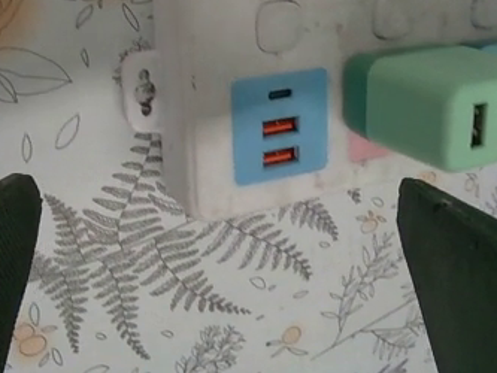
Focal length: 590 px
[request] Counting the white power strip and the teal plug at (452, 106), how many lie further right in the image than the teal plug: one or none?
[reply] None
[request] If the teal plug slid into the white power strip, which way would the white power strip get knocked from the camera's view, left or right?
[reply] Left
